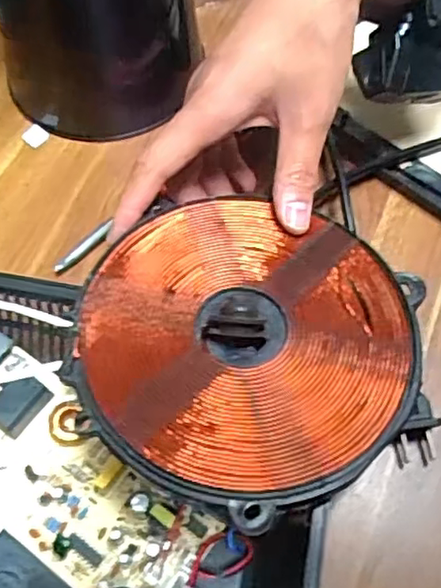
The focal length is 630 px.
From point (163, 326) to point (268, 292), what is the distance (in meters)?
0.055

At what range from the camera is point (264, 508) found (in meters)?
0.257

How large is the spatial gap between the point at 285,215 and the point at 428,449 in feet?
0.465

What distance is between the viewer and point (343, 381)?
0.287 meters

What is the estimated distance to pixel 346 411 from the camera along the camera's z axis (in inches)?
10.99

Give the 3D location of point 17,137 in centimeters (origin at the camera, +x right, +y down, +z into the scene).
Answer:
(-14.5, -11.2, 43.9)

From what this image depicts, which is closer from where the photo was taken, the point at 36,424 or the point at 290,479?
the point at 290,479

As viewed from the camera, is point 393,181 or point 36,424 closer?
point 36,424

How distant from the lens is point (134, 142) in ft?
1.424

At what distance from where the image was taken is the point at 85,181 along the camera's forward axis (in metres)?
0.421

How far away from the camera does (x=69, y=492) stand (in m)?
0.304

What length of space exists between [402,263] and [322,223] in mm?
90

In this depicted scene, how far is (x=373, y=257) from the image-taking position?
32.1 cm

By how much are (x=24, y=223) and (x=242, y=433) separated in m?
0.220

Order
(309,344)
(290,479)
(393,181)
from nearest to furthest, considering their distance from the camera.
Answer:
1. (290,479)
2. (309,344)
3. (393,181)

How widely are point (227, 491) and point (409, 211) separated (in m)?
0.231

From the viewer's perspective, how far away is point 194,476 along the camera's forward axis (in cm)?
26.1

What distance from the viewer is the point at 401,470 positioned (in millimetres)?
333

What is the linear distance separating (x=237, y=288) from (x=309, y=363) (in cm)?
5.1

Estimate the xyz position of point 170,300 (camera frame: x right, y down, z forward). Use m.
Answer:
(-0.025, 0.003, 0.305)

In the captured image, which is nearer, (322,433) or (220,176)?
(322,433)

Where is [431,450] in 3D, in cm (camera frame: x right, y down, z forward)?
(10.8, 8.0, 33.6)

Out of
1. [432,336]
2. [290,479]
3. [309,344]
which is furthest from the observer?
[432,336]
